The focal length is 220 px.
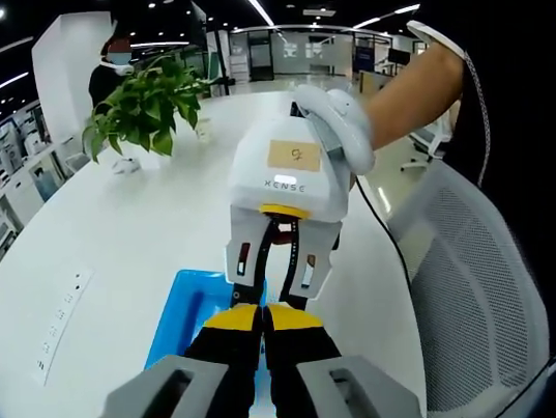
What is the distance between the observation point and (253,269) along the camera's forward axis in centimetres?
16.5

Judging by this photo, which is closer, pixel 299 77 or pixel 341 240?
pixel 341 240

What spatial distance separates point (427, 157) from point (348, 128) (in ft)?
8.58

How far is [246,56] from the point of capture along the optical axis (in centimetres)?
525.2

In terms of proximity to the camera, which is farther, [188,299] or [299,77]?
[299,77]

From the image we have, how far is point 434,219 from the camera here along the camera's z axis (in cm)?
31.1

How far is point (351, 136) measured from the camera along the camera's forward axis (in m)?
0.10

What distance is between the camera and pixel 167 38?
3.84 m

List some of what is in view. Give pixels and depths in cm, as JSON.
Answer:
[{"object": "container", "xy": [189, 310], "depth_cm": 26.5}]

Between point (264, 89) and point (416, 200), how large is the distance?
5407 mm

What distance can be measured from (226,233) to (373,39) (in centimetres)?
689.8

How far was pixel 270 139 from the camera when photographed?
10.5 cm

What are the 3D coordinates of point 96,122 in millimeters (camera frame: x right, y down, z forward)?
(-509, -246, 425)

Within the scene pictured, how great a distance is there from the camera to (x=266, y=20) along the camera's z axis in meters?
4.45

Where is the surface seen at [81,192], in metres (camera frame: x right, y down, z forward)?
(-0.709, -0.058, 0.552)

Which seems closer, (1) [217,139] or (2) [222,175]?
(2) [222,175]

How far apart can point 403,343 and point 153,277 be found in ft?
1.29

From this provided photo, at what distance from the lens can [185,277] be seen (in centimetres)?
26.5
